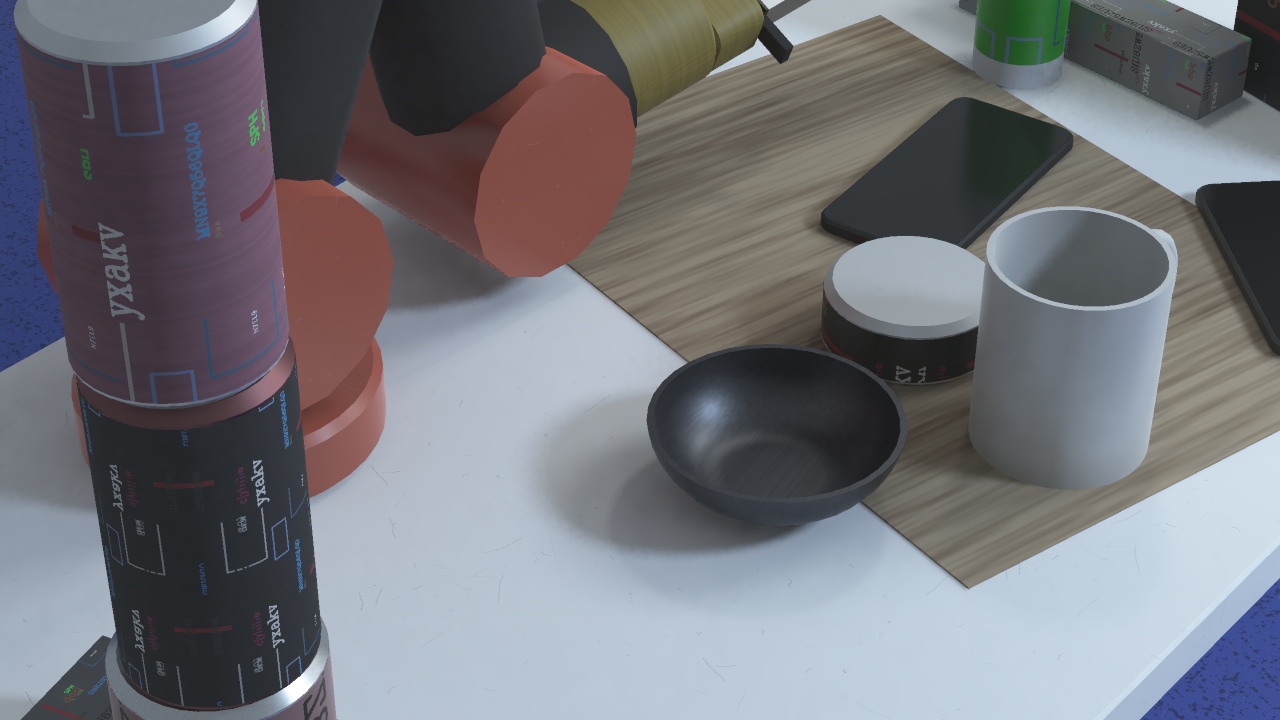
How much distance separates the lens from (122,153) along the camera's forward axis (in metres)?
0.679

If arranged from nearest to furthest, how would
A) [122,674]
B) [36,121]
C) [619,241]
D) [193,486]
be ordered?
[36,121] < [193,486] < [122,674] < [619,241]

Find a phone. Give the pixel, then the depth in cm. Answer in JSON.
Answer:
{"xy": [950, 176], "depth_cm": 132.8}

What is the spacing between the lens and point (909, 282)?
1.200 meters

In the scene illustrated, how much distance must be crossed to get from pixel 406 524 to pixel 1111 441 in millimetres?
316

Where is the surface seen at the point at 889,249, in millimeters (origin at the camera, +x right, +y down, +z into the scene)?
(122, -54, 1223)

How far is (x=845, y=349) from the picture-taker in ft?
3.913

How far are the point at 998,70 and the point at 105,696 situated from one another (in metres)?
0.675

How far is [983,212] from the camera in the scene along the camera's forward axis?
1.300 m

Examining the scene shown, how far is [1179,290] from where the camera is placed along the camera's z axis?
49.51 inches

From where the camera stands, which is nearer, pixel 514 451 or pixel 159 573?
pixel 159 573

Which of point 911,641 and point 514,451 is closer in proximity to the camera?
point 911,641

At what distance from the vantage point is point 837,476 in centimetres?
112.9

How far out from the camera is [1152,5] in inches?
56.06

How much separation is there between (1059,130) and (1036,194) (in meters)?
0.056

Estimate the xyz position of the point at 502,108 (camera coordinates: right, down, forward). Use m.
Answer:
(-0.064, -0.118, 1.172)

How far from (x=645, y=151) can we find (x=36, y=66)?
2.325 feet

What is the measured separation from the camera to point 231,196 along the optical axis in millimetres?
700
